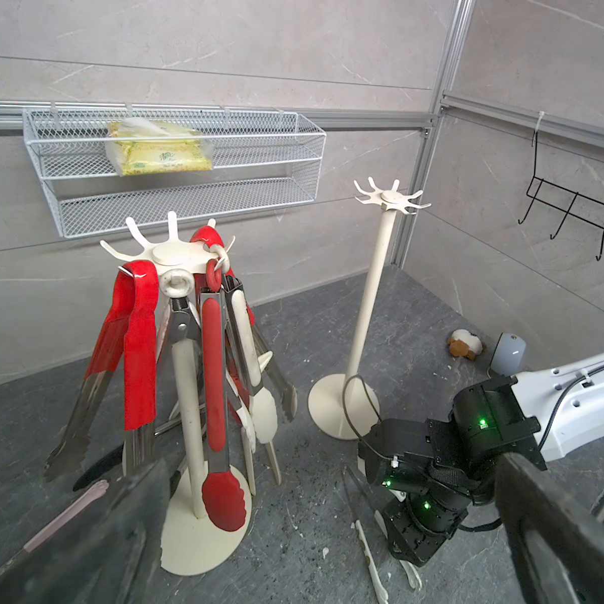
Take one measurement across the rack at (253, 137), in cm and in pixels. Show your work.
Real size ≈ 43.2 cm
Edges: (37, 174), (324, 137)
Apparent size = √((324 − 37)² + (174 − 137)²) = 289 px
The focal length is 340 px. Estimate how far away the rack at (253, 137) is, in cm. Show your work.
Distance from the camera = focal length × real size ÷ apparent size = 340 × 43.2 ÷ 289 = 50.8 cm
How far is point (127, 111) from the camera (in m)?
0.526
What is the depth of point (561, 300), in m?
0.771
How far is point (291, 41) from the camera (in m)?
0.628
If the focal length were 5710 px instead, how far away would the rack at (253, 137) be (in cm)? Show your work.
Distance from the camera = focal length × real size ÷ apparent size = 5710 × 43.2 ÷ 289 = 853.5 cm
